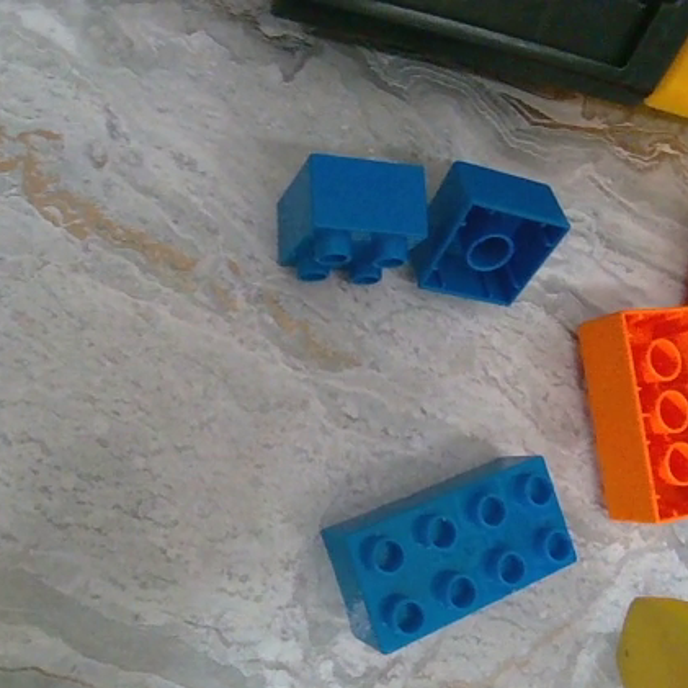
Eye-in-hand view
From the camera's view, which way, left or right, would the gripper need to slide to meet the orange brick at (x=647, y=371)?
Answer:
right
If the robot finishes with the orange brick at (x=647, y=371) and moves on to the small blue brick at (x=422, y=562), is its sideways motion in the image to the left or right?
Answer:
left
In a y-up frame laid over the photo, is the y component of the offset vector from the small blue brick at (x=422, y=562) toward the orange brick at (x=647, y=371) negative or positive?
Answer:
positive
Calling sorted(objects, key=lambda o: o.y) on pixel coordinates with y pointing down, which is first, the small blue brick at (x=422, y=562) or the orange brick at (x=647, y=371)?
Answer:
the orange brick
